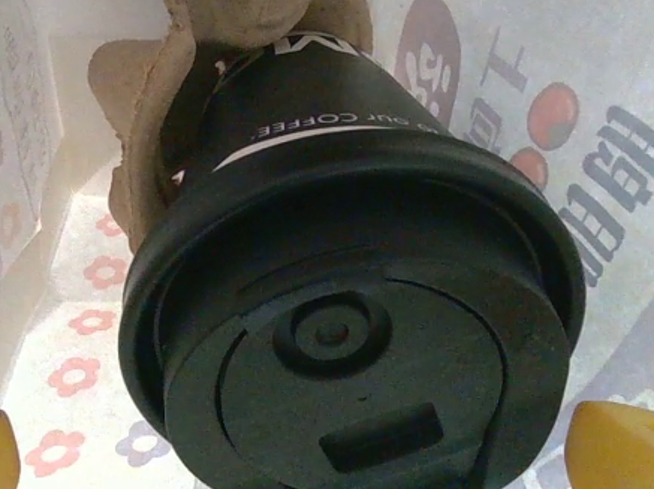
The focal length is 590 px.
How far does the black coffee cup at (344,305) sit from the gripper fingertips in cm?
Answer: 2.3
